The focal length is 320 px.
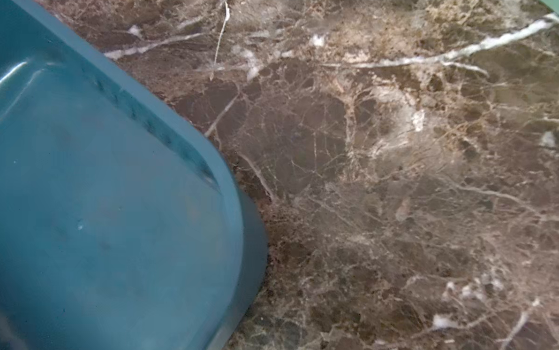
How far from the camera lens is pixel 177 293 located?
18.3 centimetres

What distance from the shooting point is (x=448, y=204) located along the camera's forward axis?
15.4 cm

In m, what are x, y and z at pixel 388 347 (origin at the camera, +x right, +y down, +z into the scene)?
(0.055, 0.081, 0.145)

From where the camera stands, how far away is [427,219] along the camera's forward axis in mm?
155

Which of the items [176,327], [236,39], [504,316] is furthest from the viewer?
[236,39]

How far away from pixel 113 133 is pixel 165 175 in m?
0.046

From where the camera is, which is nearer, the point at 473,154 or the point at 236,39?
the point at 473,154

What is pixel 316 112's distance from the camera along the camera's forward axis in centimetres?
18.8

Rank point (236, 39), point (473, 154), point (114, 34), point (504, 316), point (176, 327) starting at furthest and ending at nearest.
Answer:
point (114, 34) → point (236, 39) → point (176, 327) → point (473, 154) → point (504, 316)

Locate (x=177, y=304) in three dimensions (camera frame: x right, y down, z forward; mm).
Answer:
(-54, 68, 181)

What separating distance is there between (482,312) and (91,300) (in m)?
0.214

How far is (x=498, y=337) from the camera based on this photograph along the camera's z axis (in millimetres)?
131

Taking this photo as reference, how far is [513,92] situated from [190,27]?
201mm

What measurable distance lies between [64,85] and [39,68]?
0.022 metres

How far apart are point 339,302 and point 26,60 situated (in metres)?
0.246

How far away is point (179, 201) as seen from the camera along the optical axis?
196 millimetres

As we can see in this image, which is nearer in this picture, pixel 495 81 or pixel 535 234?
pixel 535 234

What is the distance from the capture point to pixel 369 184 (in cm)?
16.8

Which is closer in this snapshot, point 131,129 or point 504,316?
point 504,316

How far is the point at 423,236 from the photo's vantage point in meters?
0.153

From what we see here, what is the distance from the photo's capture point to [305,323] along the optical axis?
0.524ft

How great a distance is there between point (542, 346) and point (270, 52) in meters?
0.211

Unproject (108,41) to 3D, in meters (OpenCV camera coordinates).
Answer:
(-0.111, -0.081, 0.244)
